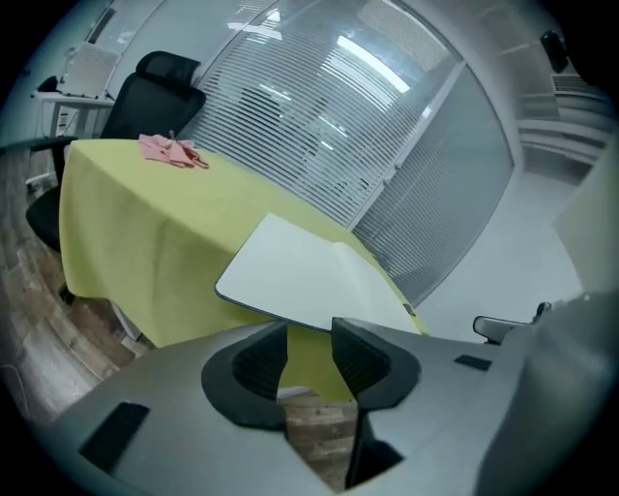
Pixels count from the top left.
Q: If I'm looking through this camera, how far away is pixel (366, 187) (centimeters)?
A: 67.1 centimeters.
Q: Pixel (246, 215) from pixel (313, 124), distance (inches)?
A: Roughly 23.7 inches in a straight line.
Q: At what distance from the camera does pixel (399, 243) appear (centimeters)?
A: Maybe 84.4 centimeters.
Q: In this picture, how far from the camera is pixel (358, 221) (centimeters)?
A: I'd estimate 74.2 centimeters.
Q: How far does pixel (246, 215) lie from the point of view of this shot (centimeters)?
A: 19.7 centimeters, roughly.
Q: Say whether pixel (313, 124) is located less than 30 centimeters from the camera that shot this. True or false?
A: false
